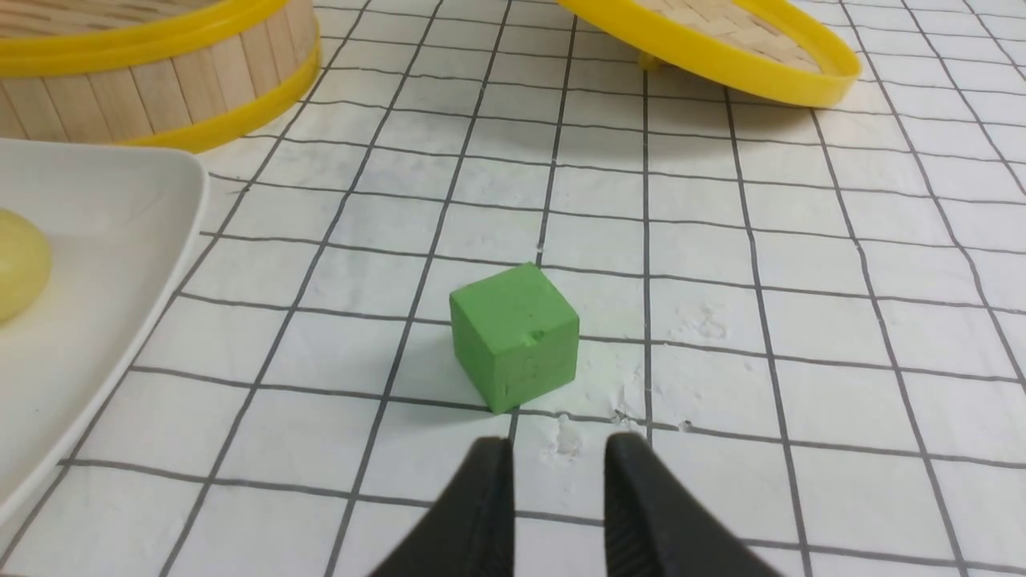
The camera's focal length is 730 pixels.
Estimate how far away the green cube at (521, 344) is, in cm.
26.8
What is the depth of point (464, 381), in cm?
27.5
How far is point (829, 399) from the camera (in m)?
0.272
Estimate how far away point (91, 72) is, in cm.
33.2
